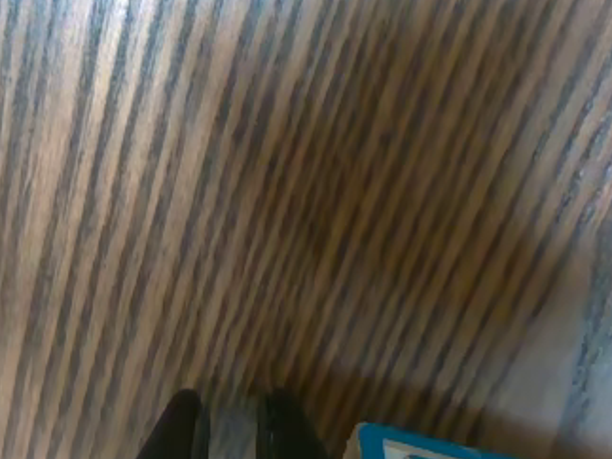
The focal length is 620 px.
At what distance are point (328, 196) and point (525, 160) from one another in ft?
0.09

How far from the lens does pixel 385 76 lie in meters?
0.08

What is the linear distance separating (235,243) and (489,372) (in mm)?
42

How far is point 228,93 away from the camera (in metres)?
0.08

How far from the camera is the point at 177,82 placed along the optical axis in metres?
0.08

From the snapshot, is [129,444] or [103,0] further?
[129,444]

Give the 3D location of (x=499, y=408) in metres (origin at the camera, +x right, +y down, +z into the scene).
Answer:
(0.029, 0.027, 0.099)

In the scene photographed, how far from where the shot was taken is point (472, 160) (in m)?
0.09

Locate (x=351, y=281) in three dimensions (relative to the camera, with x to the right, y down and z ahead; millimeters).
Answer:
(6, 7, 92)

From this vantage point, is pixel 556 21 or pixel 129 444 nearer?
pixel 556 21

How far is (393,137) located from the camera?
0.08 m

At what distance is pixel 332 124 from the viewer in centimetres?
8.4

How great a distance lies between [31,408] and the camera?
3.96 inches

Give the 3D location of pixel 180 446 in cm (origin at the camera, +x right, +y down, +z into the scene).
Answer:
(-1.5, 2.6, 7.4)

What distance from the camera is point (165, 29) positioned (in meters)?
0.08

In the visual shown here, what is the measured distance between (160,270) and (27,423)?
0.127 ft

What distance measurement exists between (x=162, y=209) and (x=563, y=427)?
6.9 cm

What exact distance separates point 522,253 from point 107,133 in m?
0.06

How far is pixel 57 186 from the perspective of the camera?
8.7 cm

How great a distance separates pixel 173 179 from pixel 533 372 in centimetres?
6.0

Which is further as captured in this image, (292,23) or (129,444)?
(129,444)
